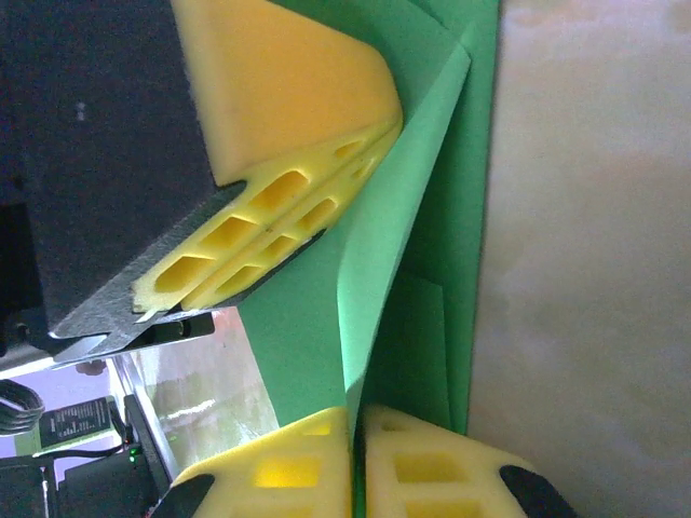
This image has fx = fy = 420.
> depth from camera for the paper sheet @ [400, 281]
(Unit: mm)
Depth: 91 mm.
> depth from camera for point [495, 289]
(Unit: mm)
Depth: 73 mm.
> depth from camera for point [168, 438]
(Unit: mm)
Depth: 320 mm.
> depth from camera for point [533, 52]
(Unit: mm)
Depth: 63 mm.
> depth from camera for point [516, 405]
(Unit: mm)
Depth: 71 mm.
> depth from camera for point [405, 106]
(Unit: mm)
Depth: 81 mm.
